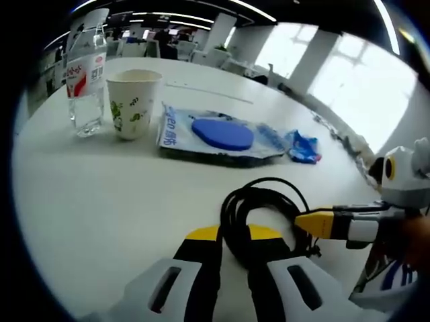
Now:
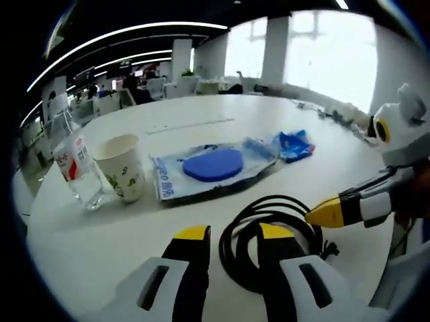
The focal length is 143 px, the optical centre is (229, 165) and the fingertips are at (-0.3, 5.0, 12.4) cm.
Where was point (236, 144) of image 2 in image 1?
[250, 124]
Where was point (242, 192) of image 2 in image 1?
[244, 169]
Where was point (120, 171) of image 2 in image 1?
[129, 101]
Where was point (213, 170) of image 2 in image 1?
[222, 137]
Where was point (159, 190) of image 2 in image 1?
[161, 136]
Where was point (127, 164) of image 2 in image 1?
[140, 97]
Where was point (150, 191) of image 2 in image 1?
[151, 135]
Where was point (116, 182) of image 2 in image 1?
[119, 112]
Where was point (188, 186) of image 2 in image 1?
[193, 142]
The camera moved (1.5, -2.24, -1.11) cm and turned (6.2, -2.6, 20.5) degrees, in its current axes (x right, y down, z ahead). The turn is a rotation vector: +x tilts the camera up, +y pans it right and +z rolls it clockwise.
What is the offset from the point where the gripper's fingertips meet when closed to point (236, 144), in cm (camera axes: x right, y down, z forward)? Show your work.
Match in image 1: (250, 124)
Lens distortion: too large to triangulate
Depth ~ 30.6 cm
Right of the camera = (x - centre x) * depth / focal length = (236 - 229) * 30.6 / 143 = 1.5 cm
Down from the camera = (y - centre y) * depth / focal length = (144 - 165) * 30.6 / 143 = -4.5 cm
From the fingertips = (right, down, depth) - fingertips = (1.5, -4.5, 30.6) - (-0.3, 5.0, 12.4) = (1.8, -9.5, 18.2) cm
Is that point where the fingertips would close? no
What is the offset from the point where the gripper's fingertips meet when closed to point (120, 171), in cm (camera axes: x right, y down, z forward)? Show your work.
Match in image 1: (129, 101)
Lens distortion: too large to triangulate
Depth ~ 13.5 cm
Right of the camera ~ -13.1 cm
Down from the camera ~ 0.7 cm
From the fingertips = (right, down, depth) - fingertips = (-13.1, 0.7, 13.5) - (-0.3, 5.0, 12.4) = (-12.8, -4.3, 1.1) cm
Is that point where the fingertips would close? no
